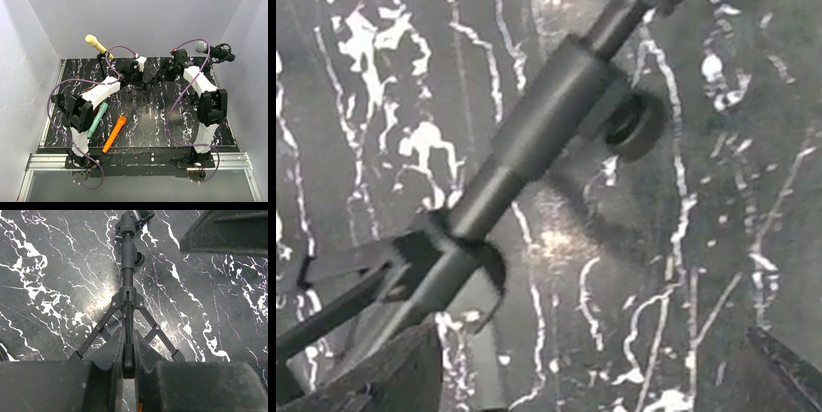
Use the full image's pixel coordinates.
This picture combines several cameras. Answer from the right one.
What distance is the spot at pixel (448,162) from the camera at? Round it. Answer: 13 in
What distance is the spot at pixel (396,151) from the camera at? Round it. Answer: 14 in
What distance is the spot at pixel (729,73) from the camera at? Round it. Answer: 10 in
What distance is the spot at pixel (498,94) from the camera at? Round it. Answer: 12 in
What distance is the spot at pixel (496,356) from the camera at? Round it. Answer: 14 in
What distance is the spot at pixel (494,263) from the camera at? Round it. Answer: 10 in
